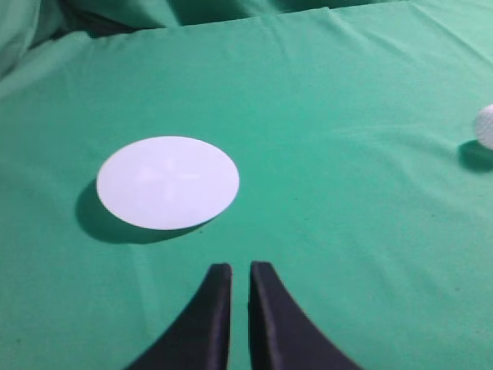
Q1. How far is the round white plate at column 165, row 182 from the end effector fingertips (cm)? Return JSON.
A1. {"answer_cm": 24}

